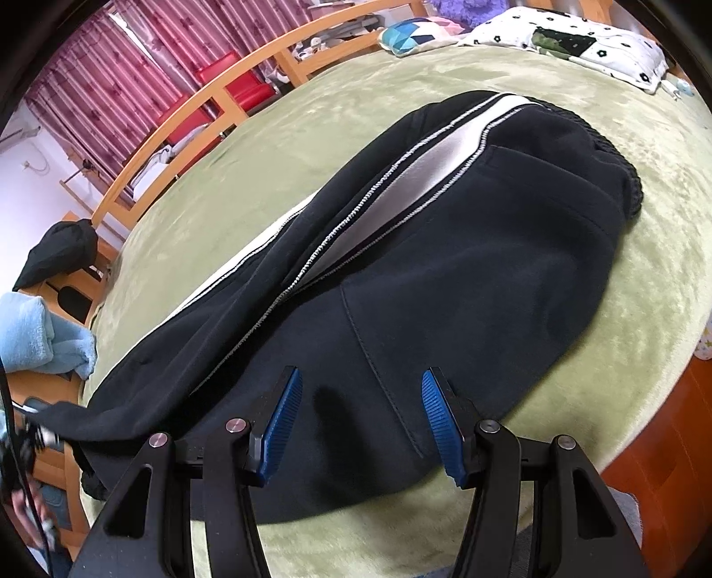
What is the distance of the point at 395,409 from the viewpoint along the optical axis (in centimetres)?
14.3

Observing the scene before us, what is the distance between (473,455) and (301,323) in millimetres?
152

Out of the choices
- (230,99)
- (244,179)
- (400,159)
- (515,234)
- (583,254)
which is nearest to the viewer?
(583,254)

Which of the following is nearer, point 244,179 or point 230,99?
point 244,179

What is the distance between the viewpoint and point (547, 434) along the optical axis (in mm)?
111

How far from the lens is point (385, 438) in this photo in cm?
13.9

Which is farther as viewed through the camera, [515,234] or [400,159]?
[400,159]

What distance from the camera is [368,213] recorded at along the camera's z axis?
0.190 m

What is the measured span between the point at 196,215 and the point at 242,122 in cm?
57.9

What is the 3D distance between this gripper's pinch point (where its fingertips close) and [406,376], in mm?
32

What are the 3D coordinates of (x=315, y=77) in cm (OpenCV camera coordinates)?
(-17.1, -84.3, 76.3)

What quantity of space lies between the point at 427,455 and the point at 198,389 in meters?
0.196

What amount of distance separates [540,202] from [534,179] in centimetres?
1.8

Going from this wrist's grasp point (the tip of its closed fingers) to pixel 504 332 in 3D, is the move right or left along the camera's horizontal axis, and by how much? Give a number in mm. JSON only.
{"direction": "right", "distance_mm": 77}

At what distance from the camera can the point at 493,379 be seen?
0.424ft

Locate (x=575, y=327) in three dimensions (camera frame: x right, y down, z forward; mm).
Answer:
(118, 14, 118)

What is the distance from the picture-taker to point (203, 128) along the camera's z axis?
1.320 metres

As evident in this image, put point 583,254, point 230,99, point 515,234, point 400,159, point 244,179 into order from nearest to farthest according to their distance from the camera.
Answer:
point 583,254
point 515,234
point 400,159
point 244,179
point 230,99

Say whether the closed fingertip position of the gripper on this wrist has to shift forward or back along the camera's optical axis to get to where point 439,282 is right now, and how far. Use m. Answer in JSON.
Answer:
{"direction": "forward", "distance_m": 0.033}

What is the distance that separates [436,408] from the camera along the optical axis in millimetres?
96

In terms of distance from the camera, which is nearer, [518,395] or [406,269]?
[518,395]

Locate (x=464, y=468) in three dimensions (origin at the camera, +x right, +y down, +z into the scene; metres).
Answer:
(0.029, 0.046, 0.062)

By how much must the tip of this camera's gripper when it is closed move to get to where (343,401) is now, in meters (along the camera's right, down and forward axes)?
(-0.012, 0.022, 0.026)

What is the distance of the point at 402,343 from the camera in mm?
157

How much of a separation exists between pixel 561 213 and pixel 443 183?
9.6 cm

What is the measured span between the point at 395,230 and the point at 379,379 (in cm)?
11.0

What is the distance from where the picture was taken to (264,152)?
52.1 centimetres
